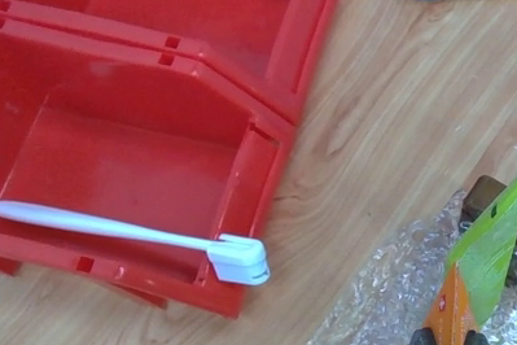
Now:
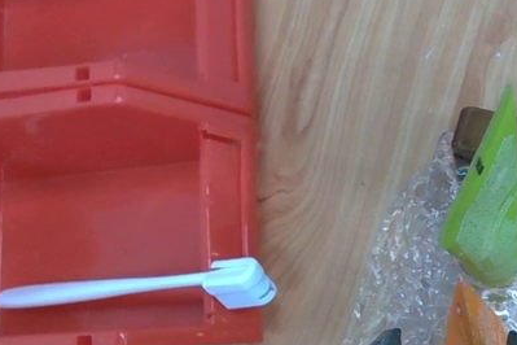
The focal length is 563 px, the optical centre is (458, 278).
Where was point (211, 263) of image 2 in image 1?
[220, 235]
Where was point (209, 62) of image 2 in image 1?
[277, 71]
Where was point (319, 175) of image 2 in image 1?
[333, 194]
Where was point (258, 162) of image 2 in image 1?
[283, 166]
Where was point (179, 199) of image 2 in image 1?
[201, 174]
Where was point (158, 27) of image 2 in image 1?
[236, 28]
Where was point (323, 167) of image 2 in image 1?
[339, 189]
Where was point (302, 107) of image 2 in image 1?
[338, 133]
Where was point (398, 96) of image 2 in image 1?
[422, 152]
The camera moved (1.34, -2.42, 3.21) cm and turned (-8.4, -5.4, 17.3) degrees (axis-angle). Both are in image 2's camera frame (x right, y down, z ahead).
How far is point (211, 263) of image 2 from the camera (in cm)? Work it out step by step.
Match in image 1: (220, 235)
Lens distortion: small
With the camera's turn undone = (220, 235) rotated by (8.4, 5.4, -17.3) degrees = (263, 219)
Parallax in x = 263 - 211 = 52 px
Pixels from centre = 263 - 458 = -195 px
Depth = (focal length * move right - pixels from centre * move ahead) / parallax = (563 * 1.34 - (-195) * 3.21) / 52 = (754.42 - (-625.95)) / 52 = 1380.37 / 52 = 26.5 cm
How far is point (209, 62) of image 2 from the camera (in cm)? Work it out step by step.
Match in image 1: (277, 71)
Lens distortion: small
With the camera's turn undone = (277, 71) rotated by (8.4, 5.4, -17.3) degrees = (258, 40)
Parallax in x = 258 - 209 = 49 px
Pixels from centre = 258 - 458 = -200 px
Depth = (focal length * move right - pixels from centre * move ahead) / parallax = (563 * 1.34 - (-200) * 3.21) / 49 = (754.42 - (-642)) / 49 = 1396.42 / 49 = 28.5 cm
